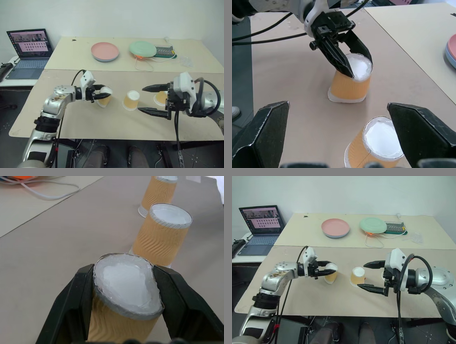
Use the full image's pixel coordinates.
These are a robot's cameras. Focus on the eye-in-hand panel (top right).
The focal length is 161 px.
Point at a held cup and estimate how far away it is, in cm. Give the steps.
Position in the image: (351, 83)
Edge pixels: (343, 102), (362, 54)
Span in the image = √((362 − 343)² + (102 − 54)²) = 52 px
Actual span ≈ 9.1 cm
Depth = focal length × actual span / span in the image = 161 × 9.1 / 52 = 28.2 cm
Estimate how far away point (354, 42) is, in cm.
29.2
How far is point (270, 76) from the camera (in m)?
0.330
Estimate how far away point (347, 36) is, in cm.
29.1
